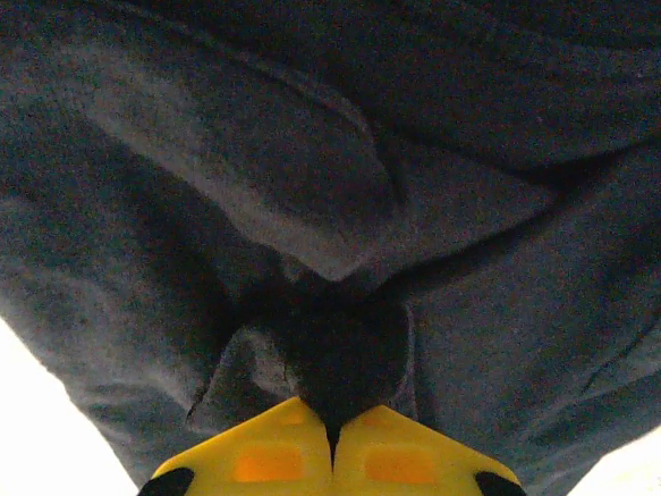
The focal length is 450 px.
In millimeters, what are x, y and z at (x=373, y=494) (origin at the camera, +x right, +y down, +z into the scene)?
(6, 33, 58)

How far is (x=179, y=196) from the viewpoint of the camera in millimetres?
78

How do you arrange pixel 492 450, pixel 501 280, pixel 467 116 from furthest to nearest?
pixel 492 450, pixel 501 280, pixel 467 116

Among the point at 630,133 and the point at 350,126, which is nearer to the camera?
the point at 350,126

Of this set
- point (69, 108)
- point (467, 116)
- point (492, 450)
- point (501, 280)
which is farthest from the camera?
point (492, 450)

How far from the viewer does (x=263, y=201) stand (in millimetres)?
69

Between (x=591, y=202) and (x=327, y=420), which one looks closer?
(x=327, y=420)

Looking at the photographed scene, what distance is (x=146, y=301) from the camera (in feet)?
0.27

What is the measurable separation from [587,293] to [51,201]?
12.8 centimetres

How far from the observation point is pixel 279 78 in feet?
0.22

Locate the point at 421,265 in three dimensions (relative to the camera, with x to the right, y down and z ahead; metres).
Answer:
(0.020, 0.004, 0.099)

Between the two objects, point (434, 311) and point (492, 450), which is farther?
point (492, 450)

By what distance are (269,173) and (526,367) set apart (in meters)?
0.11

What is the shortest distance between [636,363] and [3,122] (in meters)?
0.17

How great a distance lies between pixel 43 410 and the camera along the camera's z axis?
0.11m

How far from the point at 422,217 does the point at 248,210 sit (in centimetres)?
3.5

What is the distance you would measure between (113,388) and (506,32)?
0.356 ft

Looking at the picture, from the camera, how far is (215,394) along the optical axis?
0.326 ft

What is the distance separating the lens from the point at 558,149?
9.2 centimetres

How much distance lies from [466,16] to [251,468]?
82 millimetres

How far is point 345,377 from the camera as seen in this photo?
8.5cm

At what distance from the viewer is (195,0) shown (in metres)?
0.06

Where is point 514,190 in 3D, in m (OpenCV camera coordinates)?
(0.038, -0.012, 0.093)
